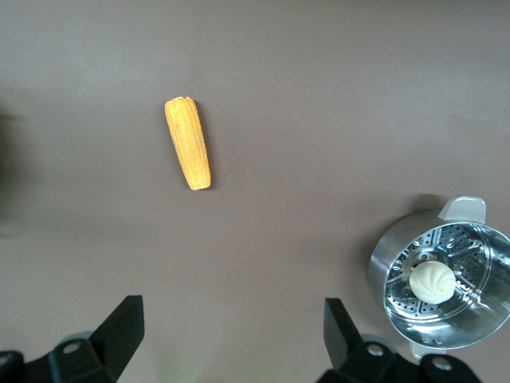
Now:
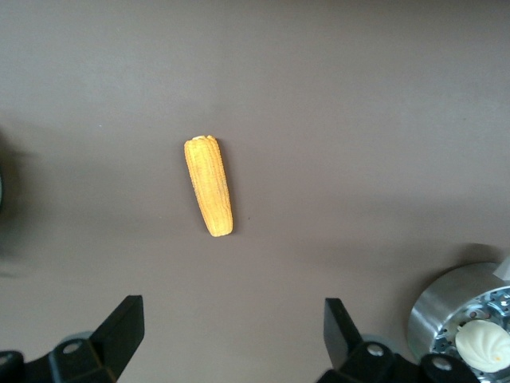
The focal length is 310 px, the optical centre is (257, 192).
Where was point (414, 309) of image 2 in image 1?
[372, 255]
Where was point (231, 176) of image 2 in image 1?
[208, 136]
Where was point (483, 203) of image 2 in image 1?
[431, 158]
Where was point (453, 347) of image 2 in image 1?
[408, 287]
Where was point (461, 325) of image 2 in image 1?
[414, 266]
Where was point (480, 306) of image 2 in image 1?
[430, 250]
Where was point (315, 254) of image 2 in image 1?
[285, 206]
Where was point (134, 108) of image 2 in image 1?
[116, 73]
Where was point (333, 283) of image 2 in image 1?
[302, 233]
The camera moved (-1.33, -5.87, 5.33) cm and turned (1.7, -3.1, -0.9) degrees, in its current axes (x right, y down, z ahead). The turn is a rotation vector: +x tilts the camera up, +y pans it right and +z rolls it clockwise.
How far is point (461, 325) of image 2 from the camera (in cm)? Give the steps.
In image 1: (414, 266)
Lens distortion: small
Corrected for the turn = (414, 266) rotated by (-1.7, 3.1, 0.9) degrees = (436, 281)
Disparity in y = 281 - 325 = -44 px
Pixels from centre = 281 - 192 = 89 px
Depth = (focal length * move down - pixels from centre * move ahead) / disparity = (310 * (-5.87) - 89 * 5.33) / (-44) = (-1819.7 - 474.37) / (-44) = -2294.07 / (-44) = 52.1 cm
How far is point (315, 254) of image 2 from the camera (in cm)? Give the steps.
In image 1: (285, 206)
Lens distortion: small
Corrected for the turn = (285, 206) rotated by (-1.7, 3.1, 0.9) degrees = (302, 216)
Disparity in y = 216 - 254 = -38 px
Pixels from centre = 216 - 192 = 24 px
Depth = (focal length * move down - pixels from centre * move ahead) / disparity = (310 * (-5.87) - 24 * 5.33) / (-38) = (-1819.7 - 127.92) / (-38) = -1947.62 / (-38) = 51.3 cm
